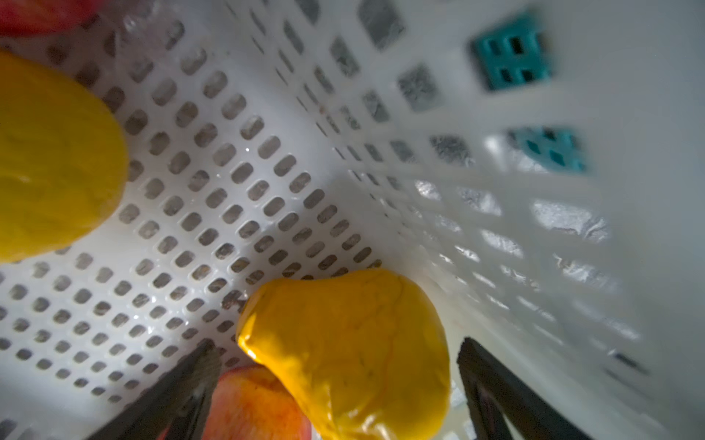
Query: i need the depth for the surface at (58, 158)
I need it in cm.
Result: approximately 6.3 cm
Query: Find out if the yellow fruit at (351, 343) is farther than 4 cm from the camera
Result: yep
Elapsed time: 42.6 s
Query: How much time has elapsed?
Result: 42.6 s
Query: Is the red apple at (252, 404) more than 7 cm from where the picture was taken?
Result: yep
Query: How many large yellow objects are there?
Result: Two
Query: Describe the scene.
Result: A white plastic basket with many small holes holds shiny yellow and reddish objects that look like fruit or vegetables. Two dark gripper fingers reach in at the bottom of the view, and something teal shows through the holes in the basket's side.
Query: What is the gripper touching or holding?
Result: It isn't clearly holding anything, but its dark fingers are on either side of a shiny yellow-orange object.
